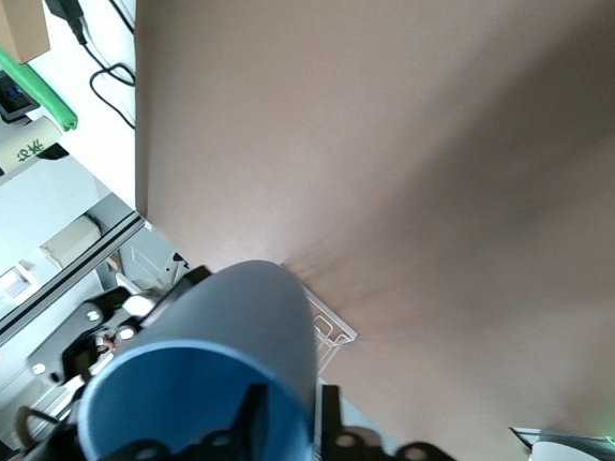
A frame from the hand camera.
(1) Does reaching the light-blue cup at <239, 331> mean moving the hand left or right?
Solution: Easy: left.
